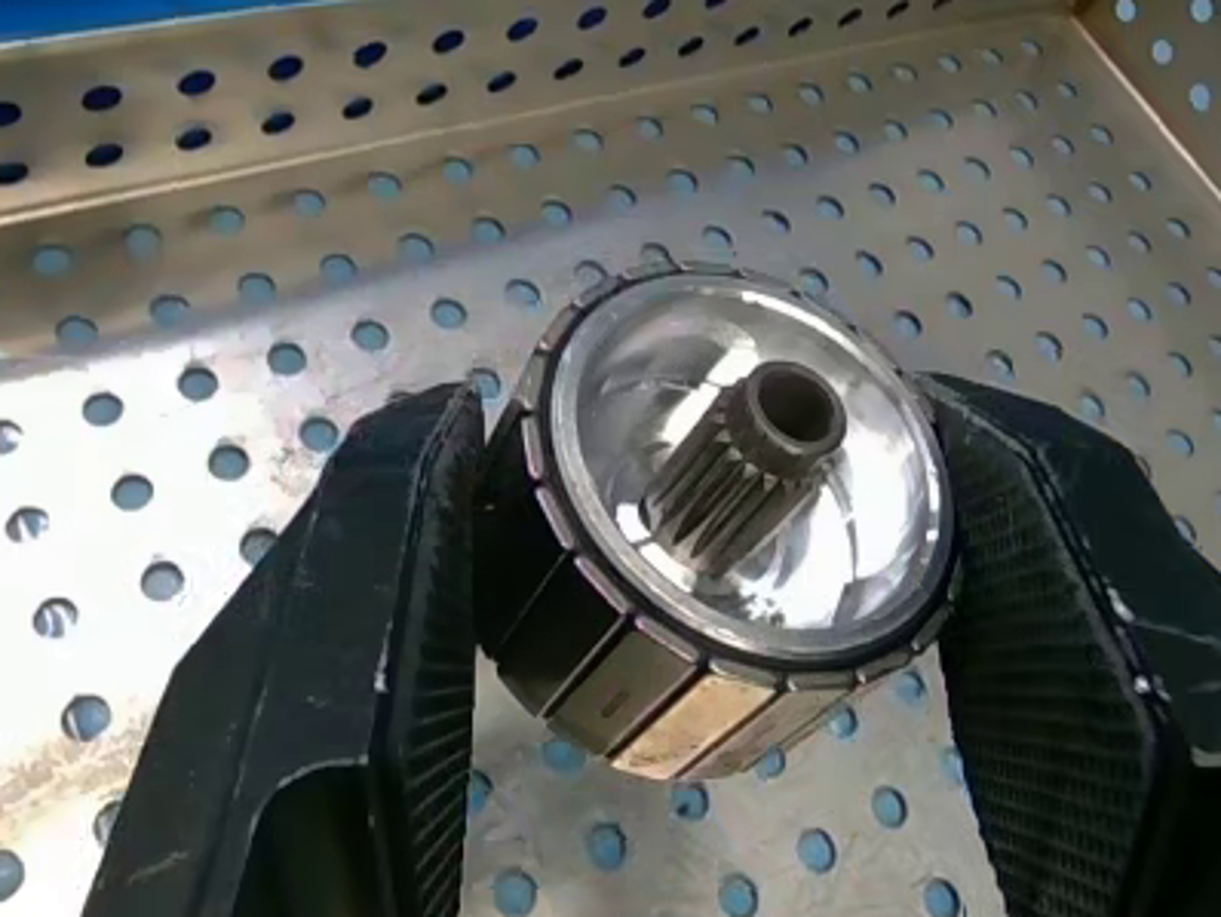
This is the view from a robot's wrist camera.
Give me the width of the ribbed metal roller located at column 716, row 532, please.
Around 1.3 inches
